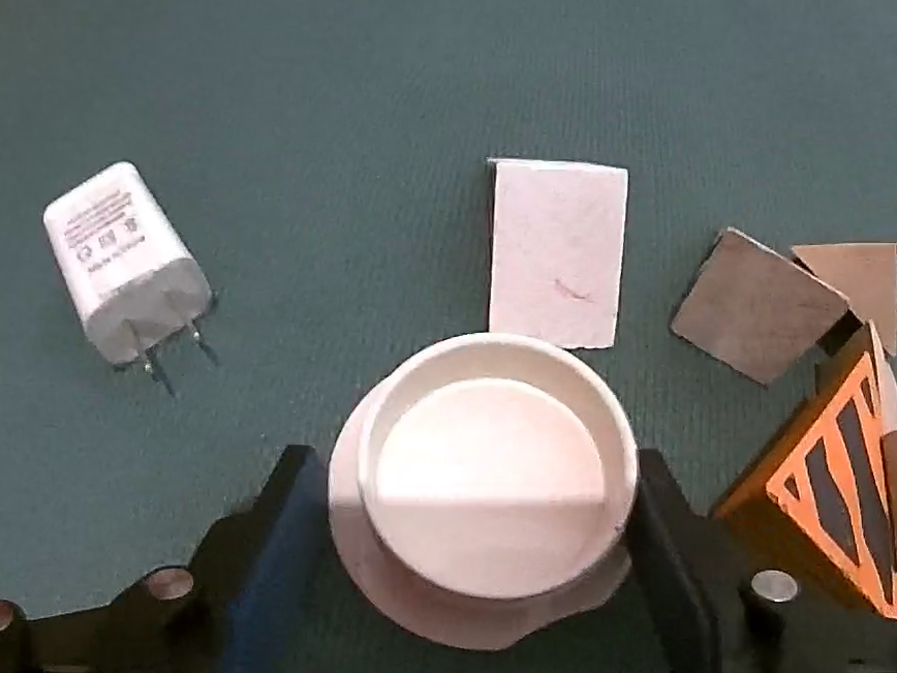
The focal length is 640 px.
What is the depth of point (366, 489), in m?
0.101
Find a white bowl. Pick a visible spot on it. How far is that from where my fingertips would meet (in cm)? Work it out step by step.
Where the fingertips would meet: pixel (466, 459), depth ~ 13.1 cm
White bowl: pixel (498, 458), depth ~ 11.2 cm
Ahead = object depth - fingertip depth = 11.2 - 13.1 = -1.9 cm
Right of the fingertips ~ 0.6 cm
Down from the fingertips ~ -0.5 cm
Total distance = sqrt(ahead**2 + right**2 + down**2) = sqrt((-1.9)**2 + 0.6**2 + (-0.5)**2) = 2.1 cm
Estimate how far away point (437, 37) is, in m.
0.209
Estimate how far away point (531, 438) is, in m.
0.114
